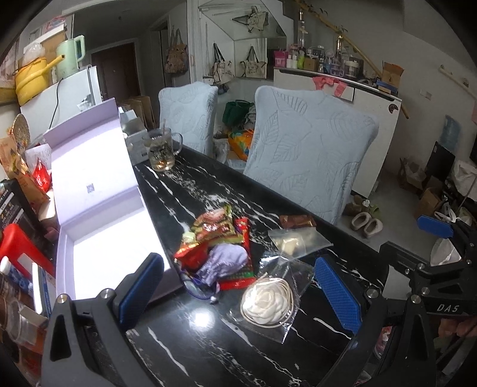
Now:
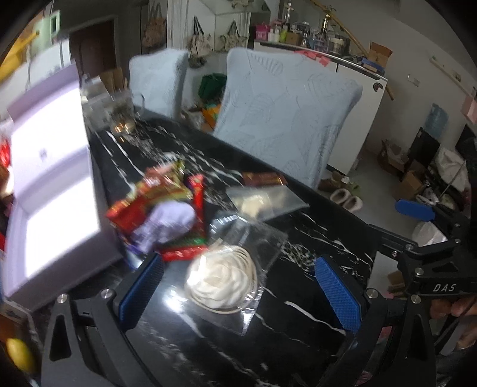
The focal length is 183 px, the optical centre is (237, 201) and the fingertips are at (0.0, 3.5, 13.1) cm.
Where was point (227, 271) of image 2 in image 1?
[272, 297]
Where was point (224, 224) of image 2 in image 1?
[269, 262]
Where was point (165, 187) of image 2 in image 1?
[222, 233]
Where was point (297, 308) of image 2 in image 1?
[322, 323]
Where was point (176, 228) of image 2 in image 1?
[234, 266]
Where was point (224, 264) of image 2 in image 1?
[270, 291]
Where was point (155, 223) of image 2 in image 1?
[217, 262]
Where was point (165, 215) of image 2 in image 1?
[225, 256]
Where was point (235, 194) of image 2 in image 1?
[275, 236]
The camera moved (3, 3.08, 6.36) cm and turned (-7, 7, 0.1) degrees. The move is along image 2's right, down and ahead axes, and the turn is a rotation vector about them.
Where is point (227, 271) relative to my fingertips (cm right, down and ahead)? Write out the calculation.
Match in image 1: (272, 297)
Lens distortion: too large to triangulate
Depth ≈ 17.6 cm
Right of the camera ≈ -1.1 cm
Down from the camera ≈ 7.1 cm
Offset = (right, down, depth) - fingertips = (-1.1, 7.1, 17.6) - (0.0, 3.5, 13.1) = (-1.1, 3.6, 4.5) cm
Between the fingers? no
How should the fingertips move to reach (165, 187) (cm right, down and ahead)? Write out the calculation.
Match in image 1: (222, 233)
Lens distortion: too large to triangulate
Depth ≈ 20.6 cm
Right of the camera ≈ -8.6 cm
Down from the camera ≈ -1.6 cm
Offset = (right, down, depth) - fingertips = (-8.6, -1.6, 20.6) - (0.0, 3.5, 13.1) = (-8.6, -5.1, 7.5) cm
Between the fingers? no
